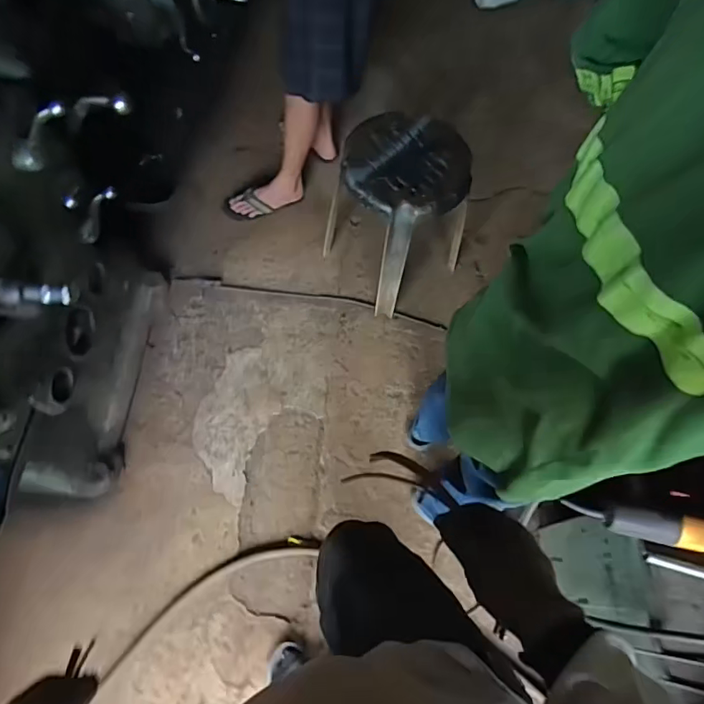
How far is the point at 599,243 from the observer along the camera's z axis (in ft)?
1.360

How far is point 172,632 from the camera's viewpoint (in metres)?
1.167

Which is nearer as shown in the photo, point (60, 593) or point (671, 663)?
point (671, 663)

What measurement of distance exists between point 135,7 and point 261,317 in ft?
2.643

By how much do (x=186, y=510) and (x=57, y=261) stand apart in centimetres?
70.8

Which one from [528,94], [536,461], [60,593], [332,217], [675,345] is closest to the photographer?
[675,345]

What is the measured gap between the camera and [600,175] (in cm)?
42.3

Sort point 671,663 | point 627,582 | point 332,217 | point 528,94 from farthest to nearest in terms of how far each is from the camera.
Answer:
point 528,94 > point 332,217 > point 627,582 > point 671,663

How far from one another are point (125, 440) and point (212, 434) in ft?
0.752

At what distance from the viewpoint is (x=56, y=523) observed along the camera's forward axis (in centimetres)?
117.0

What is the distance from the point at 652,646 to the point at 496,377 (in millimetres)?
539

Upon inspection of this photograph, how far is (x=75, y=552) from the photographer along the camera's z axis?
1.179 metres

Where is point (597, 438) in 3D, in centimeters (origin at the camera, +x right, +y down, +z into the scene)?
(25.2, 8.9, 49.9)

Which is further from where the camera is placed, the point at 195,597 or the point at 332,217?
the point at 332,217

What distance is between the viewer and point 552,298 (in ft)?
1.658

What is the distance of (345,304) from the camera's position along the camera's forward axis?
60.04 inches

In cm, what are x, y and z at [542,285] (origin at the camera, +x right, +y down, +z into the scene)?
(20.6, -7.2, 52.8)

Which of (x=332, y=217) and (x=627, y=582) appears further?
(x=332, y=217)

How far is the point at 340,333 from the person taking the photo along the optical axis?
147.9cm

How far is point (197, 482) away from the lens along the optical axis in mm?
1302

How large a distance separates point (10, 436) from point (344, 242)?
1.071 metres

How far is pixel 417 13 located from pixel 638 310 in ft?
5.432

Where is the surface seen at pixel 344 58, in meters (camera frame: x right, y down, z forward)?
(-0.017, -0.690, 1.144)
